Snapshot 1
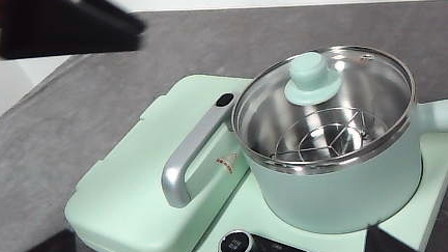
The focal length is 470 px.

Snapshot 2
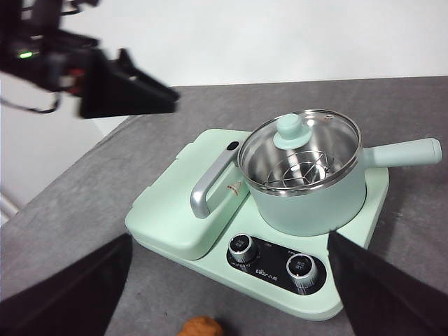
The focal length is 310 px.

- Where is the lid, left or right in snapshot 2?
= right
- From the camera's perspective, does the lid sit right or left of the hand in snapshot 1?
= right
